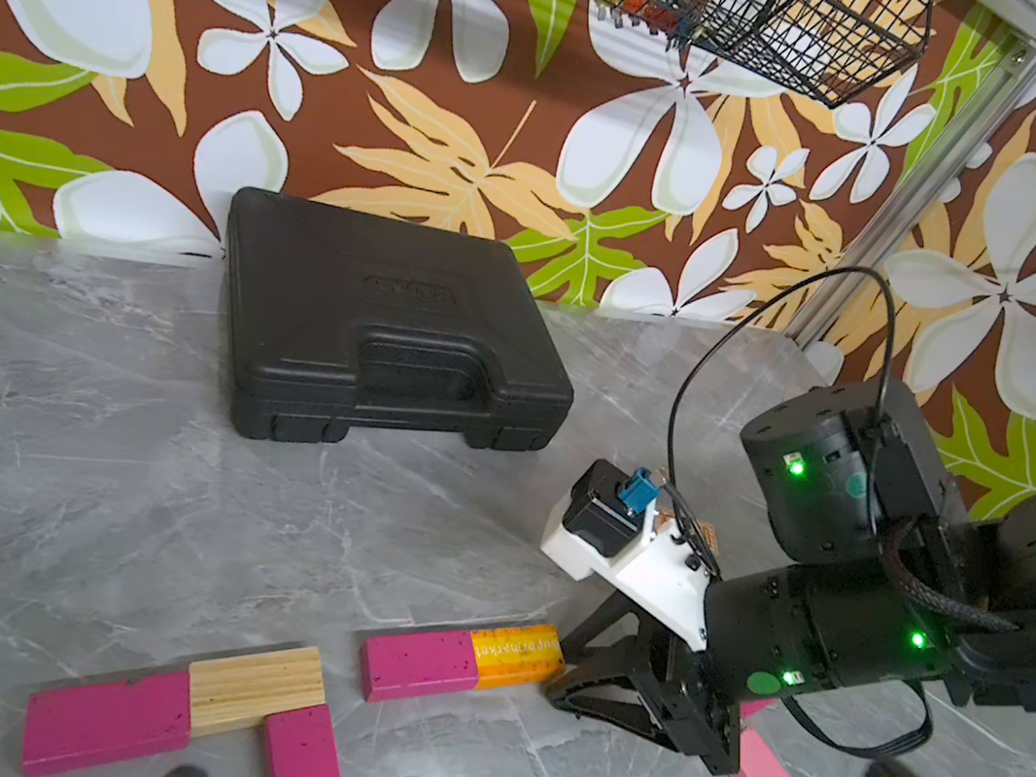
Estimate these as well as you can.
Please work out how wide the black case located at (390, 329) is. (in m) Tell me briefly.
Something like 0.226 m.

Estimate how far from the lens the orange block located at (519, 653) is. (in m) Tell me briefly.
Depth: 0.383 m.

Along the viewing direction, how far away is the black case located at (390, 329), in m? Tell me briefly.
Maybe 0.440 m.

